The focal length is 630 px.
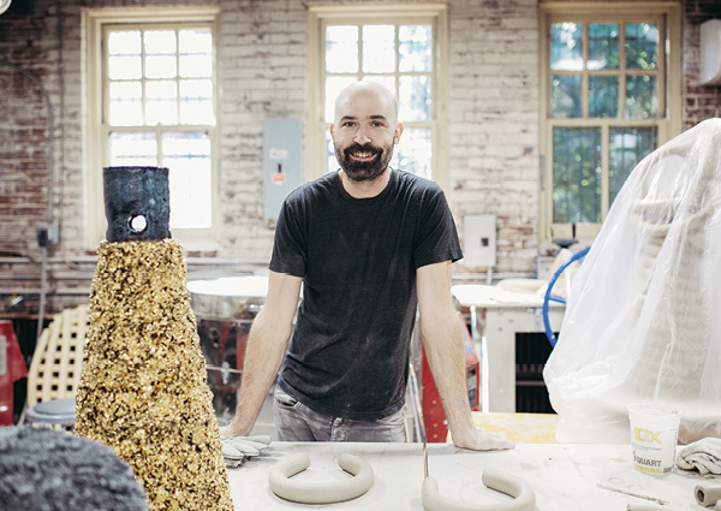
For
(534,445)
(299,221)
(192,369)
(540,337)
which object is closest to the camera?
(192,369)

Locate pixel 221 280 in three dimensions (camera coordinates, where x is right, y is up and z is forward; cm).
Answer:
(-78, -14, 354)

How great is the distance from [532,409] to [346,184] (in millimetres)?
2832

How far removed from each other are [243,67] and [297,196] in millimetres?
3336

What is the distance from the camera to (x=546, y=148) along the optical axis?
486cm

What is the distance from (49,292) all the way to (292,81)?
2475mm

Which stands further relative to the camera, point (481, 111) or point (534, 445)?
point (481, 111)

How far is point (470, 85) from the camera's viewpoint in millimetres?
4734

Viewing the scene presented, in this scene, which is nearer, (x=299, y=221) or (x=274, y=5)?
(x=299, y=221)

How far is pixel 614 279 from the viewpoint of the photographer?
5.78 feet

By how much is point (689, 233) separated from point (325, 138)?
361cm

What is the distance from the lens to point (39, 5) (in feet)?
16.0

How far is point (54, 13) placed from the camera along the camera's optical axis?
4.86 meters

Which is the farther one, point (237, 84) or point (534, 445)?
point (237, 84)

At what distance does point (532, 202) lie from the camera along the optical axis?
477cm

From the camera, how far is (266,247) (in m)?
4.87

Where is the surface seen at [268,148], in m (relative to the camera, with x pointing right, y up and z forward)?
(-0.69, 0.81, 4.75)

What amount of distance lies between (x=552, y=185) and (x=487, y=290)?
4.17 ft

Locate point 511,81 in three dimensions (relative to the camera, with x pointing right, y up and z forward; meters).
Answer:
(1.13, 1.31, 4.73)

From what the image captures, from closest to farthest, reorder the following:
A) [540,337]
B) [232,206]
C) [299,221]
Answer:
[299,221] → [540,337] → [232,206]

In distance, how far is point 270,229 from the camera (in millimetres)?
4855

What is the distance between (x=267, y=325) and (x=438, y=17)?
3851 mm

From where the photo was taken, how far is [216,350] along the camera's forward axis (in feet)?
9.09
